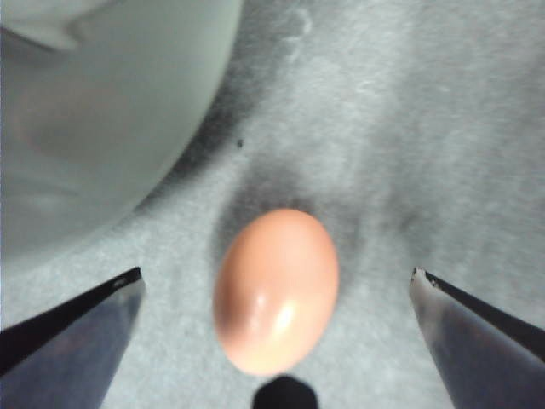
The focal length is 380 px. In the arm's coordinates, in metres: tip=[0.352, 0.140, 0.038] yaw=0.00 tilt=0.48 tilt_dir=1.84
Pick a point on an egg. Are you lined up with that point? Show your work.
Egg: pixel (274, 290)
Where the gripper would land: (278, 277)
Offset right in the image ~ 0.000 m
Offset up in the image ~ -0.004 m
Image right, in the arm's axes = (cos(yaw), sin(yaw)) = (cos(0.00), sin(0.00)) = (1.000, 0.000)
Image up, in the arm's axes = (-sin(yaw), cos(yaw)) = (0.000, 1.000)
Move = offset right * image right + offset up * image up = 0.000 * (1.000, 0.000) + (-0.004) * (0.000, 1.000) = (0.000, -0.004) m
Target = tip + move = (0.352, 0.140) + (0.000, -0.004) = (0.352, 0.136) m
Distance to move = sqrt(0.000**2 + (-0.004)**2) = 0.004 m
Lined up (within 0.02 m)? 0.004 < 0.02, so yes
